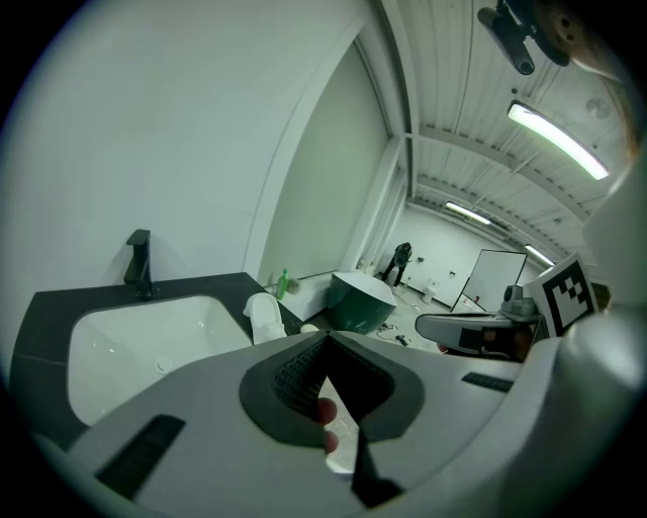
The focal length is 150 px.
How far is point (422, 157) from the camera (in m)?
2.342
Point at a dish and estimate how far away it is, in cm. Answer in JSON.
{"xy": [265, 315], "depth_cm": 37.4}
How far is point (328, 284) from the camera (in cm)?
161.7
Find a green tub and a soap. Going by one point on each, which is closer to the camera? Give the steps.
Green tub: at (359, 298), depth ≈ 128.8 cm
Soap: at (308, 327), depth ≈ 42.9 cm
Compare the depths: 42.9 < 128.8
Answer: soap
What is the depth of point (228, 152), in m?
0.374
